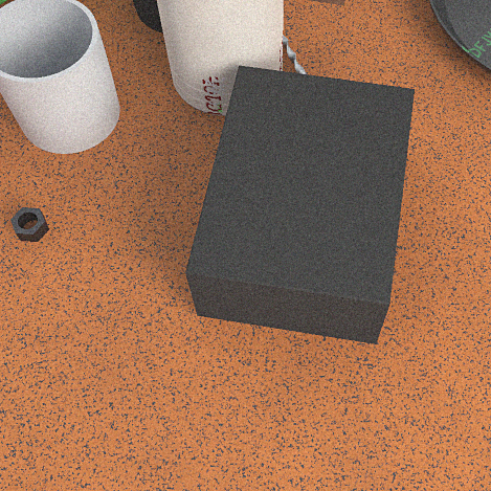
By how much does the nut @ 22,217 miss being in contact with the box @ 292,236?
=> approximately 8.9 cm
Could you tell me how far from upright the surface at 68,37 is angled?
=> approximately 1 degree
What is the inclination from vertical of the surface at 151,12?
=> approximately 4 degrees
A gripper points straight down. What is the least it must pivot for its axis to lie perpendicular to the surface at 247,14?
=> approximately 90 degrees
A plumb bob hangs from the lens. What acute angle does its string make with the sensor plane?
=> approximately 61 degrees
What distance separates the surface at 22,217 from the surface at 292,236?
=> approximately 15.4 cm
